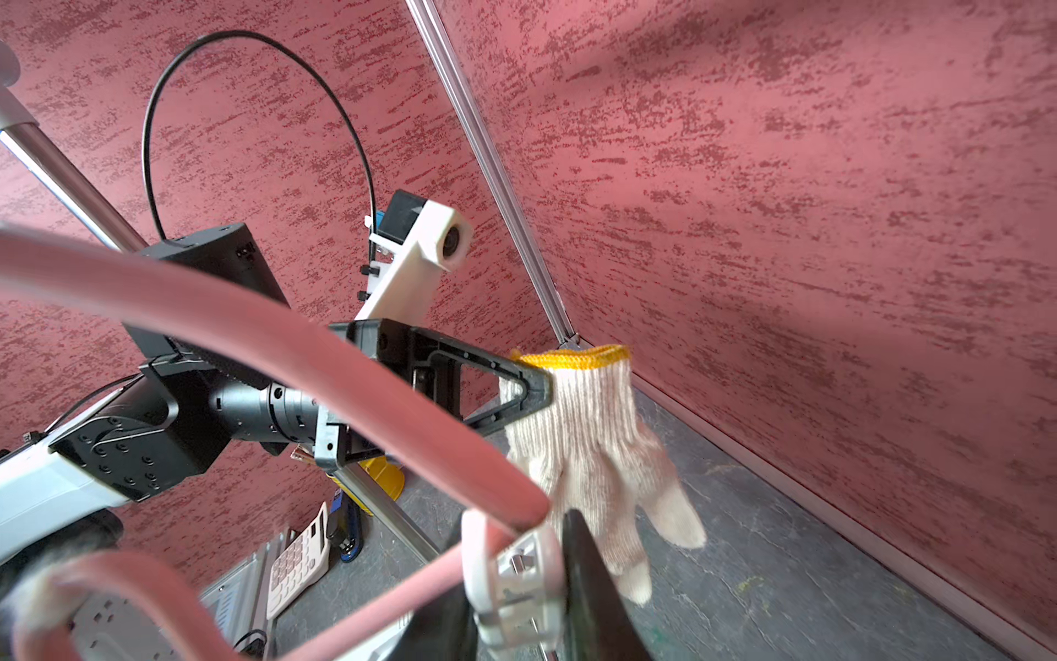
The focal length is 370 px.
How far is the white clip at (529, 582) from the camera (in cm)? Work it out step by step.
Actual size ≈ 2.0 cm
Edge pixels: (465, 586), (566, 580)
Apparent size = sqrt((566 - 465)^2 + (586 - 580)^2) = 101 px
Distance = focal length * actual size / apparent size = 370 * 2.0 / 101 = 7.3 cm
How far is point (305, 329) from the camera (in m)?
0.067
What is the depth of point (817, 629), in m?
0.348
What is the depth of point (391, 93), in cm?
64.3
